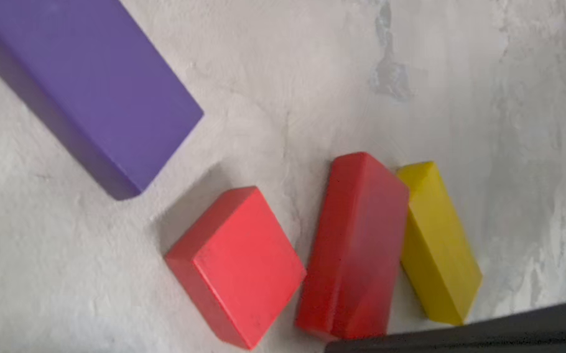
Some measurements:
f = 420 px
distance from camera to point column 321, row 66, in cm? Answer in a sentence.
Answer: From the viewpoint of this photo, point column 321, row 66 is 17.1 cm away.
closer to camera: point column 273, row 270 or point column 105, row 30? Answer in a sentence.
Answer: Measured from the camera, the closer of point column 273, row 270 and point column 105, row 30 is point column 105, row 30.
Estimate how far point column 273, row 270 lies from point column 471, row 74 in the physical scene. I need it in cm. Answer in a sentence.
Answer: A string stretched from point column 471, row 74 to point column 273, row 270 would measure 19.7 cm.
